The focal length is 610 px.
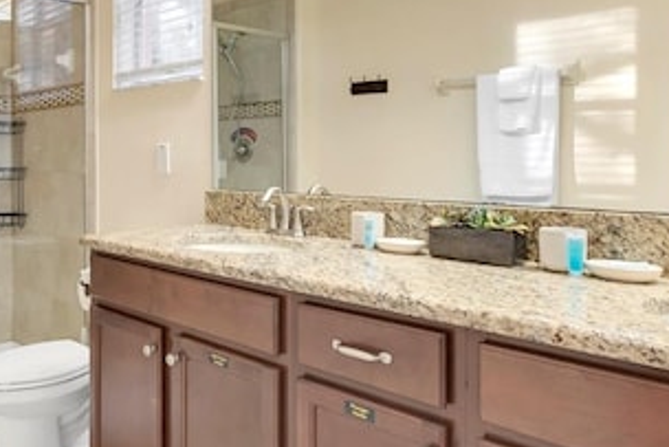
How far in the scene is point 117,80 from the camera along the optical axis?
253cm

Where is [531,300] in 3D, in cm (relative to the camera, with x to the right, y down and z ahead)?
(33, 12, 116)

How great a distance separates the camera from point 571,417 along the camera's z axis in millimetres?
1029

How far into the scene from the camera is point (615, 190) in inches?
59.0

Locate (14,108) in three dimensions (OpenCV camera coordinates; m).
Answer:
(-1.70, -0.60, 2.96)

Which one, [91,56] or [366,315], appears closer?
[366,315]

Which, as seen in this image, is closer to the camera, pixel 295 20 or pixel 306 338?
pixel 306 338

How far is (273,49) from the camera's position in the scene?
201 centimetres

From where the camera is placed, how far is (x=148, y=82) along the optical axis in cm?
239

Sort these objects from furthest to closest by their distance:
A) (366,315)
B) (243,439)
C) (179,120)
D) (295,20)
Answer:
1. (179,120)
2. (295,20)
3. (243,439)
4. (366,315)

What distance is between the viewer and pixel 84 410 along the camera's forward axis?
7.55ft

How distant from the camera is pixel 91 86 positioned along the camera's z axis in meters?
2.66

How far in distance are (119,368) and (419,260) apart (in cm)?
92

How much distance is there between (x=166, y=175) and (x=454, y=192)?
1214mm

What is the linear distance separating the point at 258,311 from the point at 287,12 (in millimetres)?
1061

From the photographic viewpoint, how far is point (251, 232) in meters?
2.09

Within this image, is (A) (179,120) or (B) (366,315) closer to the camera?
(B) (366,315)

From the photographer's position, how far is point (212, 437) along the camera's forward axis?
1557 millimetres

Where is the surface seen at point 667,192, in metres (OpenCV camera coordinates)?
(0.69, -0.08, 1.44)

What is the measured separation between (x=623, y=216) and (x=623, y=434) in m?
0.63

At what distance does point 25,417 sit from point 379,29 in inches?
68.6

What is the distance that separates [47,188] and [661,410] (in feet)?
9.09

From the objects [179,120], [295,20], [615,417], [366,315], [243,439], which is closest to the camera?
[615,417]
